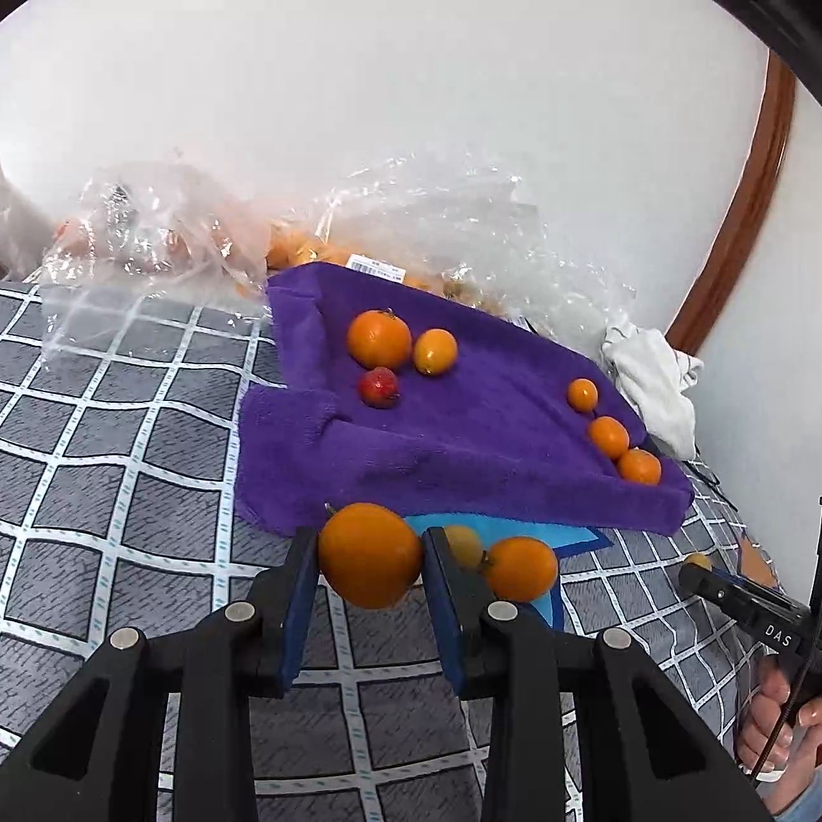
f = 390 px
the red strawberry-like fruit located at (377, 389) width estimate - 0.023 metres
the white rag located at (651, 372) camera range - 0.393 metres
range to the red strawberry-like fruit located at (377, 389) - 0.219 metres
nearest to cam (the grey checked cloth located at (50, 506)|the purple towel located at (489, 437)) - the grey checked cloth
